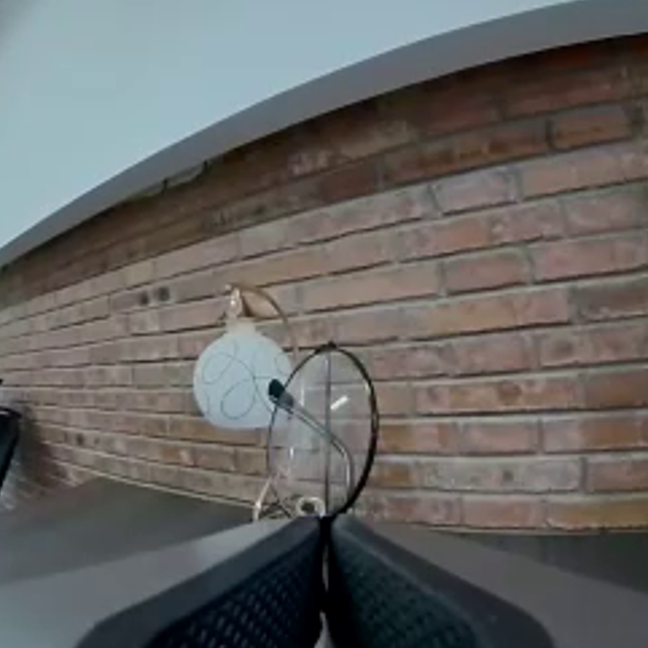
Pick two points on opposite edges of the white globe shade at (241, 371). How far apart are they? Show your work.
Physical size: about 12.7 cm
Opposite edges: (218, 426), (258, 332)
Size in pixels = sqrt((258 - 218)^2 + (426 - 332)^2) = 102 px
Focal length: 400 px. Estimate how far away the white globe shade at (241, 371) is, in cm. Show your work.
Distance = focal length * physical size / size in pixels = 400 * 12.7 / 102 = 49.8 cm
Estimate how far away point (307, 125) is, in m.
0.66
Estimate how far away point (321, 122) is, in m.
0.65
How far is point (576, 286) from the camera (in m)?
0.49
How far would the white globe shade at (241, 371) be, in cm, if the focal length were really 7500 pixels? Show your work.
Distance = focal length * physical size / size in pixels = 7500 * 12.7 / 102 = 933.8 cm
